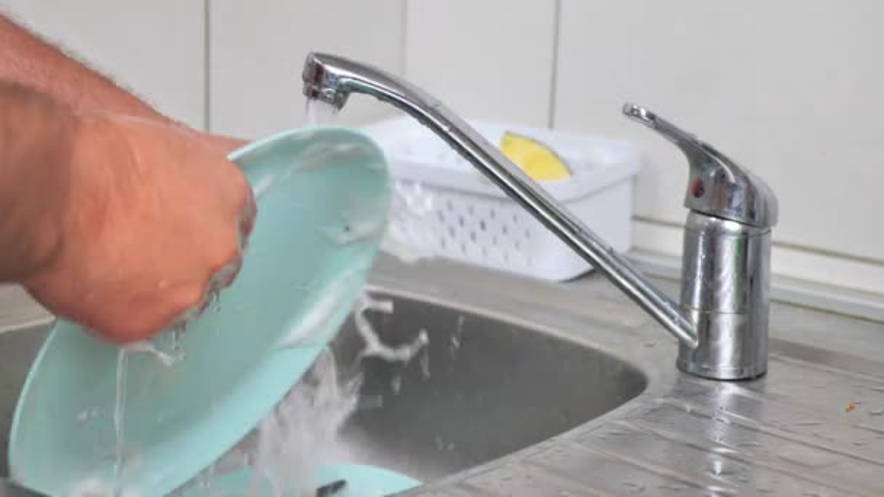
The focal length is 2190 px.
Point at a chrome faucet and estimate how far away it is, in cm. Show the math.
Pixel: (708, 228)
Edge pixels: (311, 54), (765, 302)
Apparent span = sqrt((765 - 311)^2 + (302 - 54)^2) = 517 px
Real span: about 23.8 cm
Depth = focal length * real span / apparent span = 2190 * 23.8 / 517 = 100.8 cm
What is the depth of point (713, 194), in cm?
100.1
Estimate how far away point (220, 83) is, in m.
1.21
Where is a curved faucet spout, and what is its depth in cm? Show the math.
Pixel: (497, 170)
Edge pixels: (311, 54), (695, 333)
Apparent span = sqrt((695 - 311)^2 + (333 - 54)^2) = 475 px
Real span: about 21.2 cm
Depth = focal length * real span / apparent span = 2190 * 21.2 / 475 = 97.7 cm
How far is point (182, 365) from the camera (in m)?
1.02
